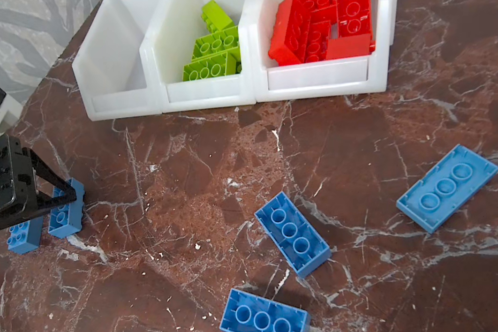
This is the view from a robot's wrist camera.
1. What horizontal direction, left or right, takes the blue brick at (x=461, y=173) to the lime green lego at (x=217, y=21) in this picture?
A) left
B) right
A)
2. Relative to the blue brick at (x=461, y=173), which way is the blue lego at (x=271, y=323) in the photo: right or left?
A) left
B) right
A)
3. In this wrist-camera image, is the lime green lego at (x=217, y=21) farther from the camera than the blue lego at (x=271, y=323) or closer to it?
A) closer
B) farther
B)
